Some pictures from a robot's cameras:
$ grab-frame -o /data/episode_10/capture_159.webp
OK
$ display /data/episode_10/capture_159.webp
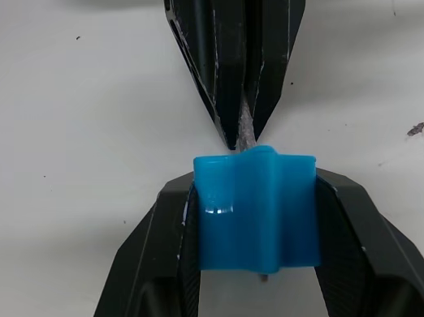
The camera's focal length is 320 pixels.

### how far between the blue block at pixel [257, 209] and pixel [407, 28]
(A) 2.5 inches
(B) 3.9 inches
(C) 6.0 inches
(B)

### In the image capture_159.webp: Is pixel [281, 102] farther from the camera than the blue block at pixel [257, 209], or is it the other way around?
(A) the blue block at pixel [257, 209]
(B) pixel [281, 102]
(B)

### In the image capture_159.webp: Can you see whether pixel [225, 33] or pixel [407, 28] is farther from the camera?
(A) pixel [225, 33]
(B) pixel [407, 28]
(B)

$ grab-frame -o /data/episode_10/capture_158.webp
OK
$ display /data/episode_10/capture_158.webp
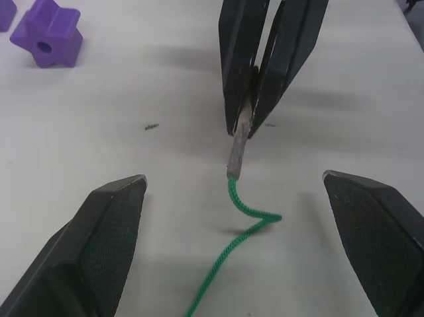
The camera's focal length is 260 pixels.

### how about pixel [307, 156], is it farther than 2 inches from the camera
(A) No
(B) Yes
(B)

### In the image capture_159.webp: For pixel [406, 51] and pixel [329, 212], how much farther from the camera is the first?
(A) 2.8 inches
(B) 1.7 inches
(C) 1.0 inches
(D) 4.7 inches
(B)

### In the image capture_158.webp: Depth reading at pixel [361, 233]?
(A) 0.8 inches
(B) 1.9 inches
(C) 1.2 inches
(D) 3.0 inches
(D)

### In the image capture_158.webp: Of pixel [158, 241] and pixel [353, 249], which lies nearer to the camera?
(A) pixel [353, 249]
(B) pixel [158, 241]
(A)

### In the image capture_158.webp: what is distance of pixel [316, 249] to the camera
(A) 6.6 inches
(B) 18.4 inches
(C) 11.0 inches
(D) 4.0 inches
(D)

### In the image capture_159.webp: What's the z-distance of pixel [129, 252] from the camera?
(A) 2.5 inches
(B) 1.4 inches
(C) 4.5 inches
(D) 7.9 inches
(A)

